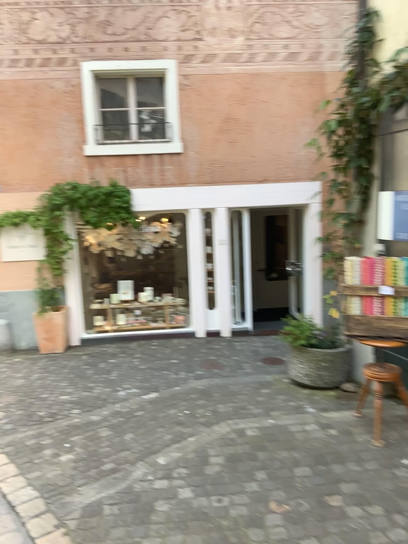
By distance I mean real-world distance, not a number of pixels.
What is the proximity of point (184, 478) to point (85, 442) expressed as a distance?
42.3 inches

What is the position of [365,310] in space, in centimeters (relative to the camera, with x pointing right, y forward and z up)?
(107, 304, -27)

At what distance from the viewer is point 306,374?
15.0 ft

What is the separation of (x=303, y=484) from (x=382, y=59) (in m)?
3.62

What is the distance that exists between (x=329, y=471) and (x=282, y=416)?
94 cm

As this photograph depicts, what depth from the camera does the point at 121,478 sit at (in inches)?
112

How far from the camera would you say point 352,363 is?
14.5 ft

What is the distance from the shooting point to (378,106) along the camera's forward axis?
13.5ft

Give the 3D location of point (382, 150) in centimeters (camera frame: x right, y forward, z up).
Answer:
(162, 414, 109)

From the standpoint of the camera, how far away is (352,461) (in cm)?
281

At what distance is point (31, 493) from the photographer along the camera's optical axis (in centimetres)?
277

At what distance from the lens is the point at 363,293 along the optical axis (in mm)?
3051

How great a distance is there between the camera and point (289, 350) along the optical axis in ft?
15.5

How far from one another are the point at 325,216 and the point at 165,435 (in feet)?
9.35

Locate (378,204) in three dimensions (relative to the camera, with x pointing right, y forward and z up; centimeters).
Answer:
(161, 422, 62)

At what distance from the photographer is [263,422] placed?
11.4ft

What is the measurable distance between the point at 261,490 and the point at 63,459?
4.77 ft
